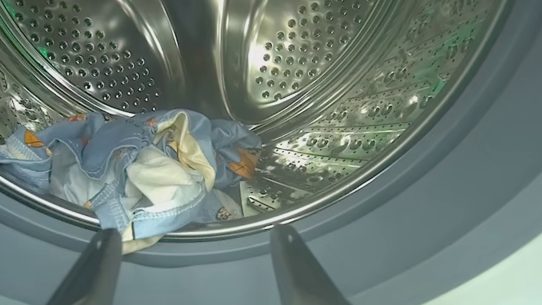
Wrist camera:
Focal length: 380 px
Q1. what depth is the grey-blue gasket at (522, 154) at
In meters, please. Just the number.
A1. 0.153

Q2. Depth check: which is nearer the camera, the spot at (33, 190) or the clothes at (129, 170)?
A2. spot at (33, 190)

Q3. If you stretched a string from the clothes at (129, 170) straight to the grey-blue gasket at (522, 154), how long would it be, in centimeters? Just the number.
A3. 21.1

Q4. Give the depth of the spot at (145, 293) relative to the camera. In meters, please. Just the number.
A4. 0.183

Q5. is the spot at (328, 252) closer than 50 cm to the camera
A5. Yes

